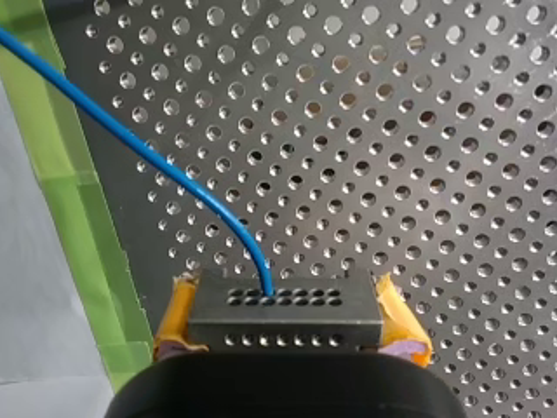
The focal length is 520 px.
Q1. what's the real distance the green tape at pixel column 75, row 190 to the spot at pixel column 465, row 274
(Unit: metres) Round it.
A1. About 0.25 metres, straight-line.

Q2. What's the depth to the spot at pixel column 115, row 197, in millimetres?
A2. Roughly 333 millimetres.

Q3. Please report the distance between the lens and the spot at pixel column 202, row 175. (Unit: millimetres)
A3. It's roughly 321 millimetres from the lens.

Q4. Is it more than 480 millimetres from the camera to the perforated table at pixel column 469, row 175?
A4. nope

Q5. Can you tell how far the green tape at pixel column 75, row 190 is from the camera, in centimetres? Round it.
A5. Depth: 33 centimetres.

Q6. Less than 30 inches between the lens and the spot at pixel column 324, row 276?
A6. yep

